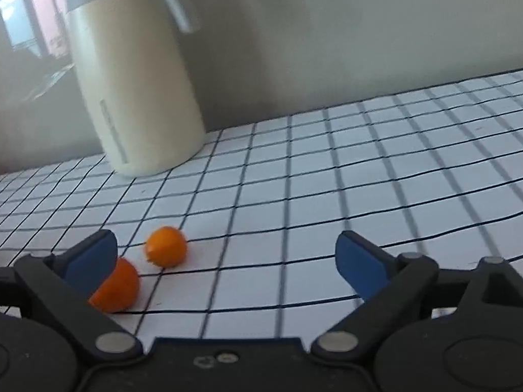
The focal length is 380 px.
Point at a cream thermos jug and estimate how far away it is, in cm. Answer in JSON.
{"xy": [131, 72], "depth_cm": 40.4}
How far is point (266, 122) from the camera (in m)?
0.501
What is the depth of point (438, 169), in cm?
29.0
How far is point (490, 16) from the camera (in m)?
0.420
